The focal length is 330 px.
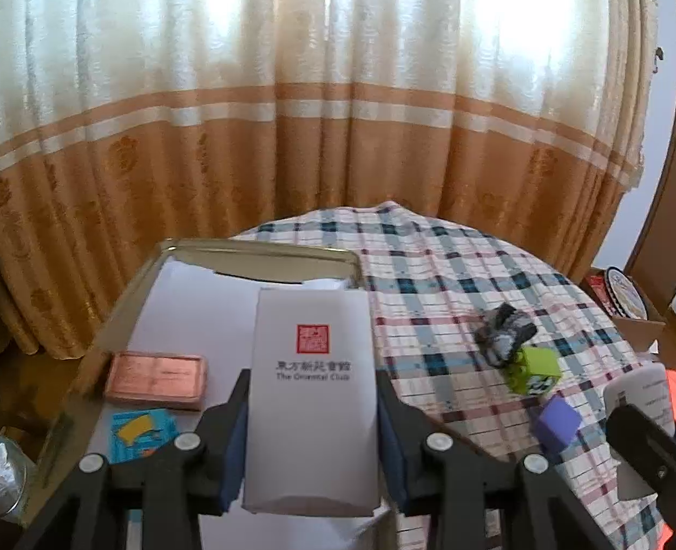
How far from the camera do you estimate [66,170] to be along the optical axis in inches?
19.80

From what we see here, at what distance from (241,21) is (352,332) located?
0.585 meters

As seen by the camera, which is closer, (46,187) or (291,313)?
(291,313)

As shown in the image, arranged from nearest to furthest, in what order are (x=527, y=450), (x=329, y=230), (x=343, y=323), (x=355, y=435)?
(x=355, y=435)
(x=343, y=323)
(x=527, y=450)
(x=329, y=230)

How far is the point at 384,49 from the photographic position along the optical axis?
18.40 inches

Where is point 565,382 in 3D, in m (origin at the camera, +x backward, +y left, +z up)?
(-0.258, -0.228, -0.101)

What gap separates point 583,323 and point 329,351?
37.0 centimetres

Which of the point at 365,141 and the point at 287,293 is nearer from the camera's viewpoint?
the point at 287,293

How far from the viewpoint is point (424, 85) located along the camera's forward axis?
1.628 feet

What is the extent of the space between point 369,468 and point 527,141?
773 millimetres

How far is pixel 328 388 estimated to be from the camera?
0.098 meters

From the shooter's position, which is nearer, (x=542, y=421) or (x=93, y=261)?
(x=542, y=421)

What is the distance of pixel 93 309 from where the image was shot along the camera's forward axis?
0.814 metres

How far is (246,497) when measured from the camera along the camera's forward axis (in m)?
0.077

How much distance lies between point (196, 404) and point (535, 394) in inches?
11.05

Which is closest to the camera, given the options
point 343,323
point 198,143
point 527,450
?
point 343,323

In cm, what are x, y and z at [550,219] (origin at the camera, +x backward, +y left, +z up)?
(-72.4, -55.3, 15.2)

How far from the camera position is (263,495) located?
7.8 cm

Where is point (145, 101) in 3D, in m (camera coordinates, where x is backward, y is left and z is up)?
(-0.513, 0.373, 0.355)

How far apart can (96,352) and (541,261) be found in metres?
0.528

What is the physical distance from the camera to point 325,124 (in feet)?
1.799

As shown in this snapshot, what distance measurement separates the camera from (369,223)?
444 millimetres

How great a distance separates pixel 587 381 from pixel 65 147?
0.928 m
